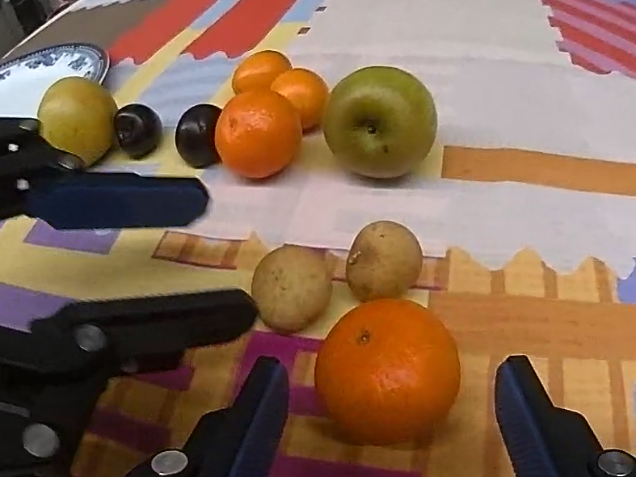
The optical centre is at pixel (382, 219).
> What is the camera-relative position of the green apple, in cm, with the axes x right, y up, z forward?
(-0.4, 4.6, 19.3)
